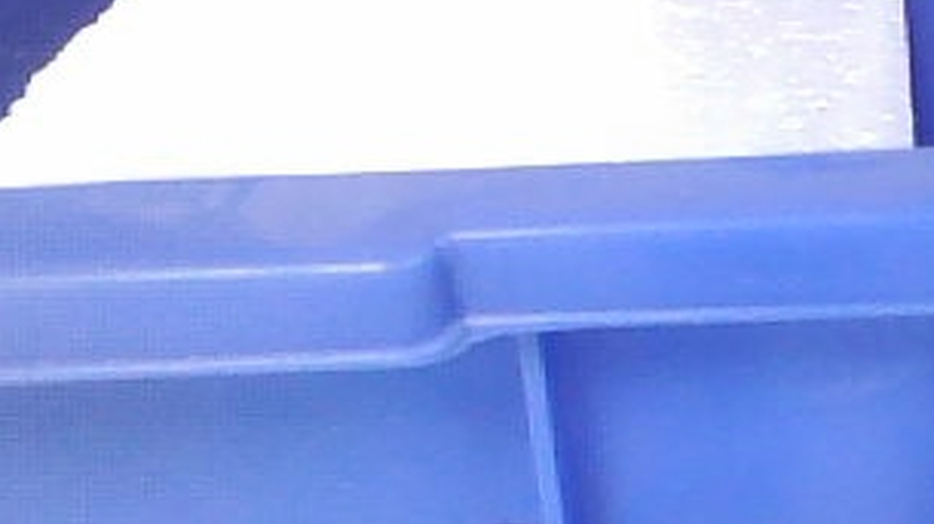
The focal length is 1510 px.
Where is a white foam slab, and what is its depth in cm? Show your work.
Position in the image: (470, 44)
Edges: (48, 62), (905, 29)
Size in the image = sqrt((905 - 48)^2 + (62 - 29)^2) = 858 px
True size ≈ 25.3 cm
Distance = focal length * true size / size in the image = 1510 * 25.3 / 858 = 44.5 cm
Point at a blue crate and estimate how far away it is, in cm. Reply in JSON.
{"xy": [623, 255], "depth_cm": 17.1}
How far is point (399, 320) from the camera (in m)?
0.17
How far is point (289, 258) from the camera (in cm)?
16.7
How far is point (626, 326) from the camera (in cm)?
17.7
